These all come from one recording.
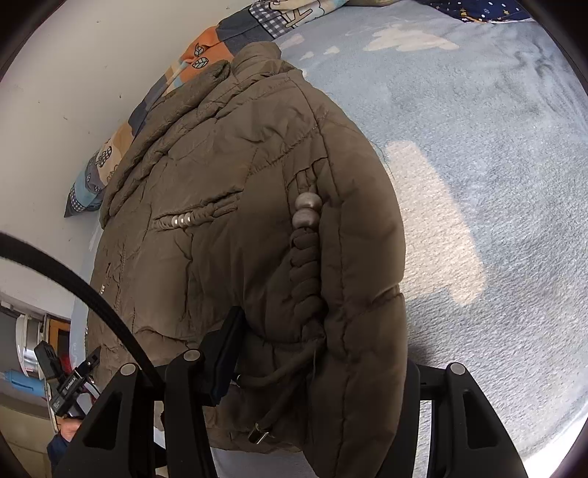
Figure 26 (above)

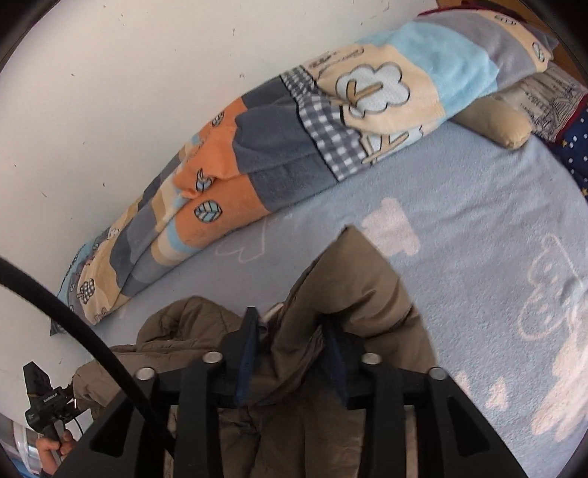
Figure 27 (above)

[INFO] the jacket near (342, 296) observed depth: 10 centimetres
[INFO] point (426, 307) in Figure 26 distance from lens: 9 centimetres
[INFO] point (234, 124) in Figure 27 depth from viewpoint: 36 centimetres
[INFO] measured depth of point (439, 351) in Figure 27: 16 centimetres
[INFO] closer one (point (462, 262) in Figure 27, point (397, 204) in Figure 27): point (462, 262) in Figure 27
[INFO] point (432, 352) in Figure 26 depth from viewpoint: 8 centimetres
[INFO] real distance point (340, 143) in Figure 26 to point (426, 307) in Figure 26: 8 centimetres
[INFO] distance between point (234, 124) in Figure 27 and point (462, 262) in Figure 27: 39 centimetres
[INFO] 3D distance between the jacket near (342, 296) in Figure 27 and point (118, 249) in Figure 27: 59 centimetres
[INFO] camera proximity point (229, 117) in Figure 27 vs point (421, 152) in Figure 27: point (421, 152) in Figure 27
